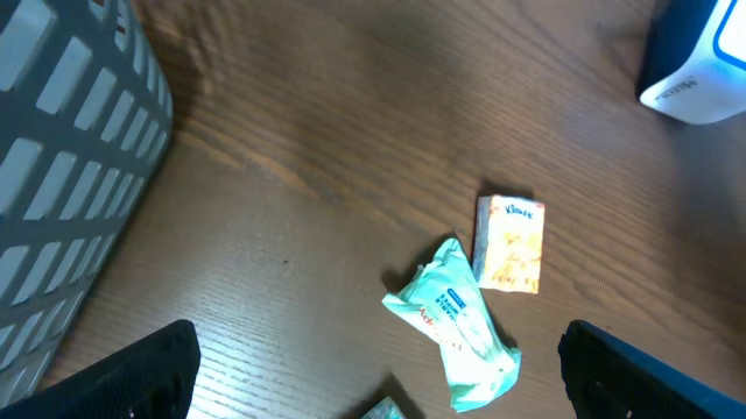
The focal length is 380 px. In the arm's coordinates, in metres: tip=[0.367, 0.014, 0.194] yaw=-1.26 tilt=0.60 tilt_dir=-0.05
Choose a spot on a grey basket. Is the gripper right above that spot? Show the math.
Grey basket: pixel (86, 109)
Spot straight below the gripper: (311, 277)
Offset right in the image ≈ -0.093 m
Offset up in the image ≈ 0.072 m
Image right, in the arm's axes = (cos(yaw), sin(yaw)) = (cos(-1.26), sin(-1.26)) = (0.306, -0.952)
Image up, in the arm's axes = (-sin(yaw), cos(yaw)) = (0.952, 0.306)
Move = offset right × image right + offset up × image up = -0.093 × (0.306, -0.952) + 0.072 × (0.952, 0.306) = (0.040, 0.111) m
New position = tip + move = (0.367, 0.014) + (0.040, 0.111) = (0.407, 0.125) m
Length of the move = √(0.040² + 0.111²) = 0.118 m
Lined up (within 0.02 m)? 0.118 ≥ 0.02, so no
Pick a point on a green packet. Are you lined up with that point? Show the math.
Green packet: pixel (438, 303)
Spot straight below the gripper: (311, 277)
Offset right in the image ≈ 0.090 m
Offset up in the image ≈ -0.015 m
Image right, in the arm's axes = (cos(yaw), sin(yaw)) = (cos(-1.26), sin(-1.26)) = (0.306, -0.952)
Image up, in the arm's axes = (-sin(yaw), cos(yaw)) = (0.952, 0.306)
Move = offset right × image right + offset up × image up = 0.090 × (0.306, -0.952) + (-0.015) × (0.952, 0.306) = (0.013, -0.090) m
New position = tip + move = (0.367, 0.014) + (0.013, -0.090) = (0.380, -0.076) m
Length of the move = √(0.013² + (-0.090)²) = 0.091 m
Lined up (within 0.02 m)? 0.091 ≥ 0.02, so no
